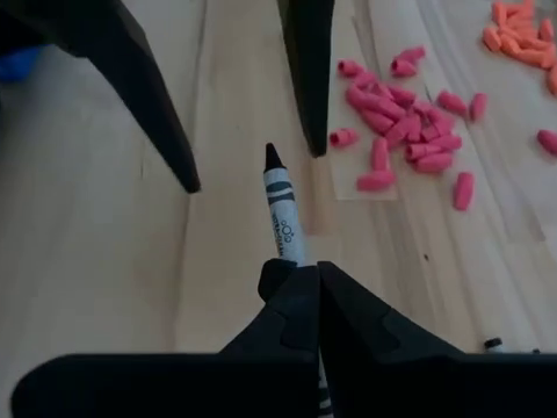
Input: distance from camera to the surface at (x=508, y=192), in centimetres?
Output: 26cm
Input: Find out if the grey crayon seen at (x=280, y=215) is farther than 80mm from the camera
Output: yes
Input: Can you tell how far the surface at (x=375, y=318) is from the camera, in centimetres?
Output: 7cm
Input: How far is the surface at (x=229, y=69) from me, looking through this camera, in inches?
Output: 12in
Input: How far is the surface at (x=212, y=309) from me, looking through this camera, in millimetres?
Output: 200mm
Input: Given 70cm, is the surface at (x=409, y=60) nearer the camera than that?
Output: yes
